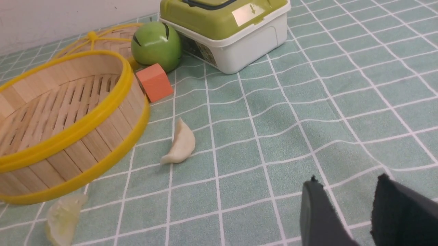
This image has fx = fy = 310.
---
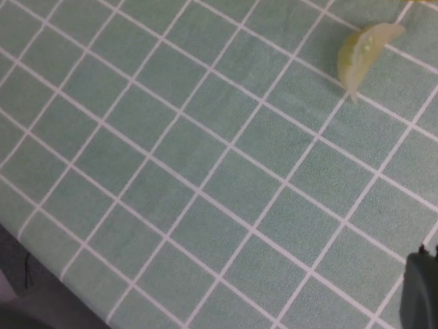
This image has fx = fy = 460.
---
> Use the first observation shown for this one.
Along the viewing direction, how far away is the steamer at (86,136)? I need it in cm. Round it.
approx. 32 centimeters
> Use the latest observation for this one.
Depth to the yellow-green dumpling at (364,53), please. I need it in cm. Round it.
approx. 30 centimeters
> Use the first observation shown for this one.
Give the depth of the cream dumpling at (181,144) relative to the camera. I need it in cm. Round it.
approx. 33 centimeters
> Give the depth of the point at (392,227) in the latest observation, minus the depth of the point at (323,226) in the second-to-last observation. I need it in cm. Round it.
21 centimeters
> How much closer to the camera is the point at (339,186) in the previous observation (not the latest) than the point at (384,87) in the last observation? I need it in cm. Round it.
5 centimeters
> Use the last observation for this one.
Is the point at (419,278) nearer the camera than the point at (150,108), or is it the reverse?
the point at (419,278)
